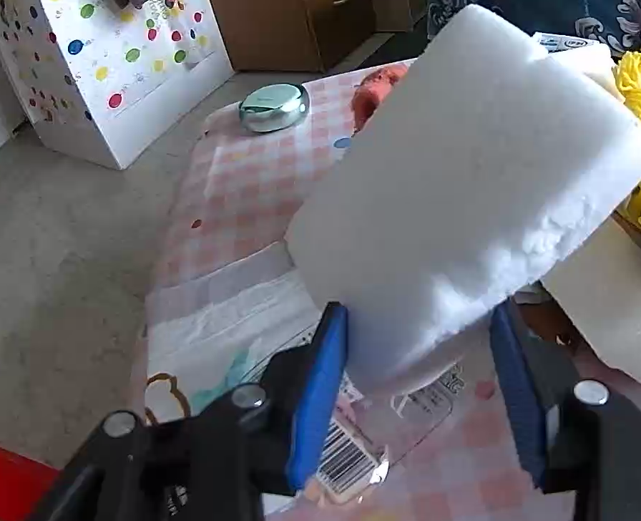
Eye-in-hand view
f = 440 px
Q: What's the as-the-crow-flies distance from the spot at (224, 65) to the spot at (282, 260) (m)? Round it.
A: Best guess: 1.53 metres.
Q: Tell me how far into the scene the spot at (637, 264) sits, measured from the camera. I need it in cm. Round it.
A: It's roughly 19 centimetres from the lens.
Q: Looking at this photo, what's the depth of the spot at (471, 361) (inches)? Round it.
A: Roughly 8 inches.
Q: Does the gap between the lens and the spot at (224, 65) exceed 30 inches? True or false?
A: true
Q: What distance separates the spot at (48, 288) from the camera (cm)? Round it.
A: The camera is 109 centimetres from the spot at (48, 288).
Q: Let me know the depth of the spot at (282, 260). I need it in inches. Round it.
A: Its depth is about 11 inches.
